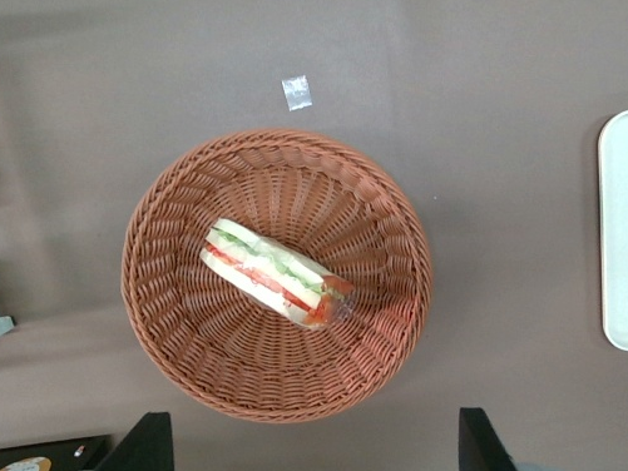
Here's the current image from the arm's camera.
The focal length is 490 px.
Now find how far the tiny scrap near (296, 89) is from the surface at (197, 253). (Unit: millimeters) Use a full sentence.
The real-world distance between the surface at (197, 253) and the tiny scrap near (296, 89) is approximately 196 mm.
Is the surface at (394, 109) less than 200 mm out from the lens?
no
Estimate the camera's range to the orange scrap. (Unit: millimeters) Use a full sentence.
I don't see any orange scrap in this image.
